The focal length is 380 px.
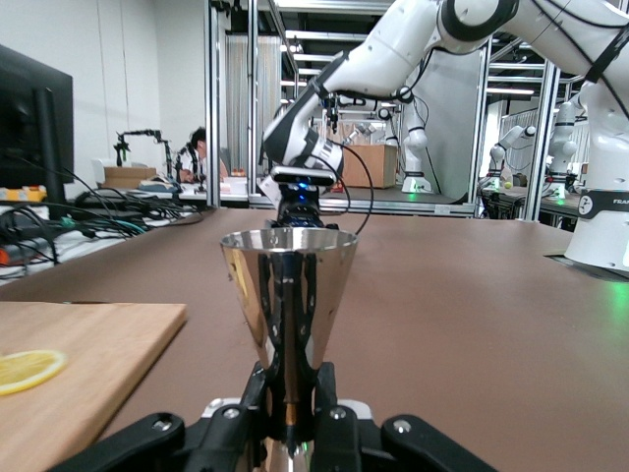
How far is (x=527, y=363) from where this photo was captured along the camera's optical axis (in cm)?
36.5

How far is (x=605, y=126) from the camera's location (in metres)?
0.693

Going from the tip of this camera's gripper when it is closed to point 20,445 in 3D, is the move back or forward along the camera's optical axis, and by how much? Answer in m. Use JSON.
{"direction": "forward", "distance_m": 0.052}

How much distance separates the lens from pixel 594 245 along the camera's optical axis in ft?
2.345

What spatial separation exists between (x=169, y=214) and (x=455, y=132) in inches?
72.64

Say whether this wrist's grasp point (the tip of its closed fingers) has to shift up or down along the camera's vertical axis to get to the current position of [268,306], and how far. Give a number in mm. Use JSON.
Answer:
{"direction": "up", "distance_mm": 43}

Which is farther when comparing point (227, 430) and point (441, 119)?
point (441, 119)

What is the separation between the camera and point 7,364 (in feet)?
0.954

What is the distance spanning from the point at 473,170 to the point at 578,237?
1.336 metres

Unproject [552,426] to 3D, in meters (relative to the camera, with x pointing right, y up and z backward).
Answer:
(0.171, -0.136, -0.275)

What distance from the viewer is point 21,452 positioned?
0.694ft

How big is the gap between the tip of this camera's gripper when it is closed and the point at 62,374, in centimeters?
22.5

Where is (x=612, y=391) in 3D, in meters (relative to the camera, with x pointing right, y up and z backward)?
(0.251, -0.129, -0.322)

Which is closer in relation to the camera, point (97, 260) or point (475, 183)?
point (97, 260)

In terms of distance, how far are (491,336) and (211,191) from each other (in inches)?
46.70

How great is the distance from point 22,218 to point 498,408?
85.6 cm

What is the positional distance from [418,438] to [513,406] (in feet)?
0.800

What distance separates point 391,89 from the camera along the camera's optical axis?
0.730m

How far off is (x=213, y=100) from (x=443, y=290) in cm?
111.1

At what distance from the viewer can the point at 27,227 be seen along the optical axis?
731 millimetres

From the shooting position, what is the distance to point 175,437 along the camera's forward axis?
0.108 meters

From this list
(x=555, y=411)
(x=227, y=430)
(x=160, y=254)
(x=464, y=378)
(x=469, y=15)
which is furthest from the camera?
(x=160, y=254)

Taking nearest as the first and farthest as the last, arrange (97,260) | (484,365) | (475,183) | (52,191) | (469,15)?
(484,365)
(469,15)
(97,260)
(52,191)
(475,183)

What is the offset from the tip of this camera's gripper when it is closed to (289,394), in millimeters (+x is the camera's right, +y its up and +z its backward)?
(1, 11, 38)

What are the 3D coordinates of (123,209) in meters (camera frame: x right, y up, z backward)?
(-0.585, 0.091, -1.137)

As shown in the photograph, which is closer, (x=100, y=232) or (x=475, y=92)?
(x=100, y=232)

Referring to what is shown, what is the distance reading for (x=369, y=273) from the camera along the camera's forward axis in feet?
2.135
